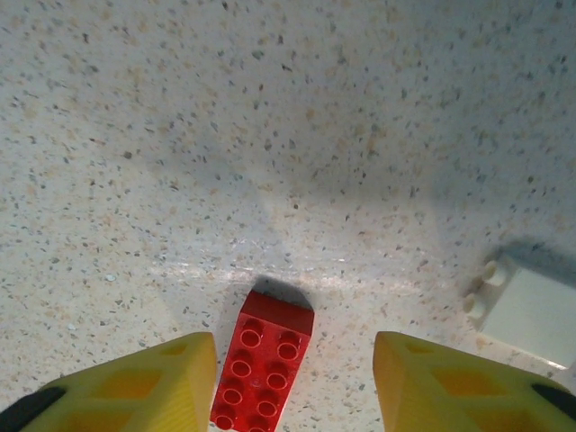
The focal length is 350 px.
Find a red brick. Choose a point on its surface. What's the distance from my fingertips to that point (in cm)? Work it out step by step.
Where the fingertips would meet: pixel (294, 350), depth ≈ 9.3 cm
Red brick: pixel (265, 369), depth ≈ 15.1 cm
Ahead = object depth − fingertip depth = 15.1 − 9.3 = 5.8 cm
Right of the fingertips ≈ -1.1 cm
Down from the fingertips ≈ 3.0 cm
Distance = √(ahead² + right² + down²) = √(5.8² + (-1.1)² + 3.0²) = 6.6 cm
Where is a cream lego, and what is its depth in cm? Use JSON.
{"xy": [531, 310], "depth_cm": 13.2}
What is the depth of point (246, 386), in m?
0.155
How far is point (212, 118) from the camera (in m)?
0.144
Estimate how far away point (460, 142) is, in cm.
13.3
